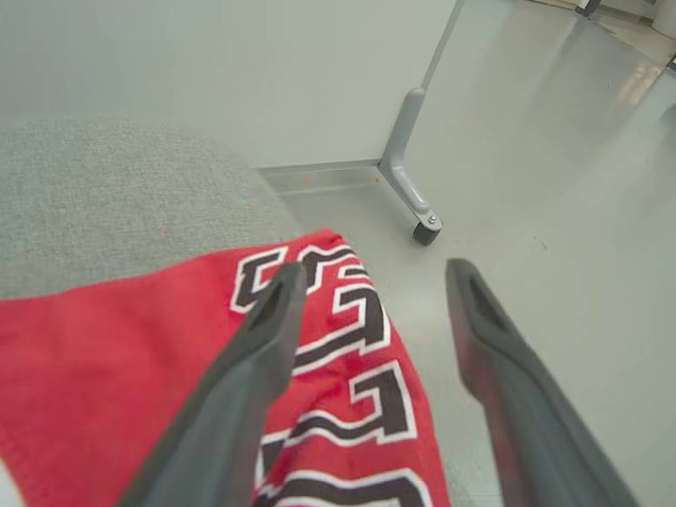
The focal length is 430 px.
<question>From this vantage point, how far off is pixel (170,63)?</question>
<answer>about 517 millimeters</answer>
<question>From where this photo was taken, how far away is pixel (95,478)?</question>
<answer>about 144 millimeters</answer>
<question>What is the direct line distance between pixel (133,231) and pixel (170,63)?</question>
<answer>about 385 millimeters</answer>
<question>Tell me the distance from the camera to pixel (133,231).</question>
<answer>about 218 millimeters</answer>
<question>Does pixel (217,221) fall at a range of less than 300 millimeters from the camera? Write 1 for yes and 0 for no.</question>
<answer>1</answer>
<question>Looking at this photo, what's the depth of pixel (73,158)?</question>
<answer>about 240 millimeters</answer>
<question>Which lies at a shorter distance from the camera: pixel (71,198) or pixel (218,178)?</question>
<answer>pixel (71,198)</answer>
